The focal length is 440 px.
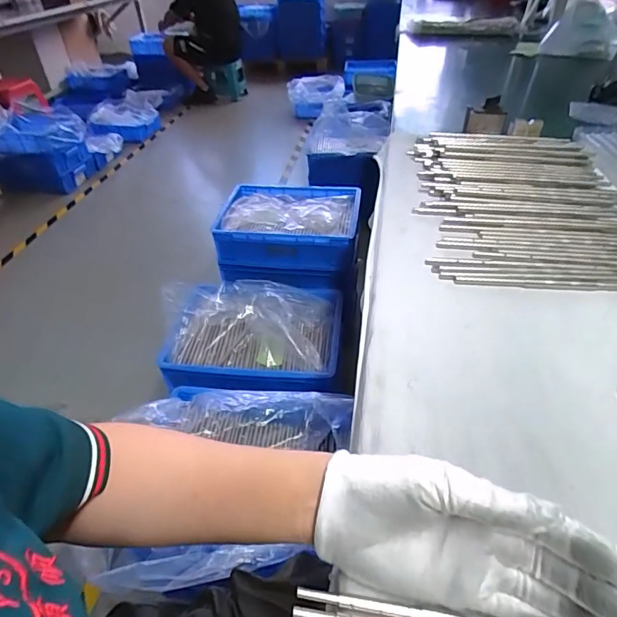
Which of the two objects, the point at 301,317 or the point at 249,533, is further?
the point at 301,317

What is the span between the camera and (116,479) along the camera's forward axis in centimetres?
29.4

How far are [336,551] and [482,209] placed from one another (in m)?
0.467

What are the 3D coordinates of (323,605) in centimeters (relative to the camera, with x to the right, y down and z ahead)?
(0.9, 16.8, 24.8)

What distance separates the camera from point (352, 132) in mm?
1868

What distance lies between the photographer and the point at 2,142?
86.61 inches

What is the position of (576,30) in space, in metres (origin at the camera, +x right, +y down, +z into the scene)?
(0.692, -0.720, 1.141)

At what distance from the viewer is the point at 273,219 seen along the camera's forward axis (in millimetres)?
1276

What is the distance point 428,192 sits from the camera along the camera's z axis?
24.42 inches

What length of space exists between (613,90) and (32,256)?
7.407ft

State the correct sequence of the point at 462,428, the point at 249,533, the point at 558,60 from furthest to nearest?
the point at 558,60 → the point at 462,428 → the point at 249,533

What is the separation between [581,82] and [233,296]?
1.167m

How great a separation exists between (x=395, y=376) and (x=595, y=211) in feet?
1.238

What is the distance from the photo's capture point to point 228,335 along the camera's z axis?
41.95 inches

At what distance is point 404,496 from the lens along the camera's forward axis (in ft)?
0.774

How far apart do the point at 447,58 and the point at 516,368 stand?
147.7 cm

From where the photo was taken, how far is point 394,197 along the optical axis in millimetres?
644

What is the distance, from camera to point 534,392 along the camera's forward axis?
369mm

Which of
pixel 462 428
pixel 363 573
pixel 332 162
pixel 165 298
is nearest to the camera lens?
pixel 363 573

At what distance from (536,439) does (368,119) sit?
1768mm

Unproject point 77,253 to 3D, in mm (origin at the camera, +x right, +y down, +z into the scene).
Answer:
(-1133, -267, 2160)

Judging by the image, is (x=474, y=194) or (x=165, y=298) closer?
(x=474, y=194)

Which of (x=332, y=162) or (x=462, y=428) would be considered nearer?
(x=462, y=428)
